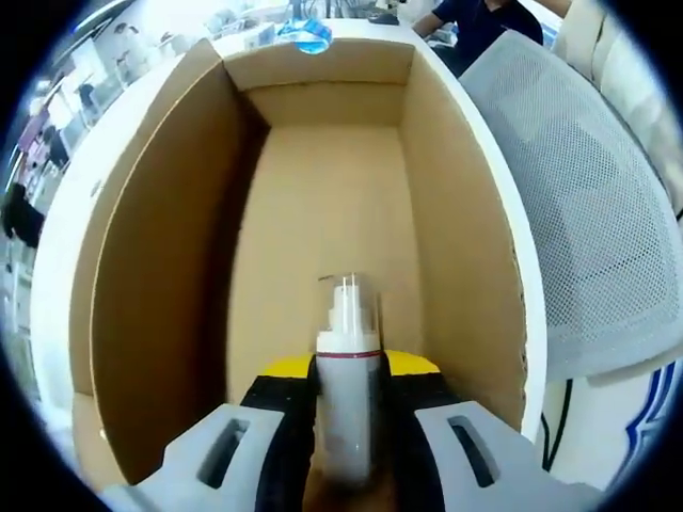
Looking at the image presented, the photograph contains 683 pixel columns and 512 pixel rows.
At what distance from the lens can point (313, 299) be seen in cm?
13.5

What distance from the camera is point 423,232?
137 mm

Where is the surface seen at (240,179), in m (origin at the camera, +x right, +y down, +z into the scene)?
(-0.090, -0.061, 0.163)

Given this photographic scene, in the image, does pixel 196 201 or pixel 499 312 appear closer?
pixel 499 312

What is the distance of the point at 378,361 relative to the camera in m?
0.102

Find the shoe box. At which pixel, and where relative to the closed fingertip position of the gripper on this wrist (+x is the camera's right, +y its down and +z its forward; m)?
(160, 268), offset (-0.097, -0.043, -0.037)

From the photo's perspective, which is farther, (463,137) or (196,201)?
(196,201)

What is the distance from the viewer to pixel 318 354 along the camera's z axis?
10.5cm

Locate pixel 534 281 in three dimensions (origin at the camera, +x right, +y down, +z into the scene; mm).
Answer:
(157, 23, 144)

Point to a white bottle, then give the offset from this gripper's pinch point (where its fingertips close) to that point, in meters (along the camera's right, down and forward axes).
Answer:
(348, 400), offset (0.002, 0.016, -0.037)

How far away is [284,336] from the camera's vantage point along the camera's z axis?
4.97 inches

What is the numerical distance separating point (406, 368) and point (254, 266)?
11.1 centimetres

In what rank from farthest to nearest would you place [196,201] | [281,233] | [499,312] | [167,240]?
[281,233], [196,201], [167,240], [499,312]

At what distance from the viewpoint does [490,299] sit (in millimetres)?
65

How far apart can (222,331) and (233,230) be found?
7.1cm

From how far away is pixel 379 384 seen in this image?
0.095m

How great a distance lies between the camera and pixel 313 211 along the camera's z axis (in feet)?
0.510

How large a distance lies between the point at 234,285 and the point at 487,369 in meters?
0.147

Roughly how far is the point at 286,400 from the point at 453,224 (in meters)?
0.099
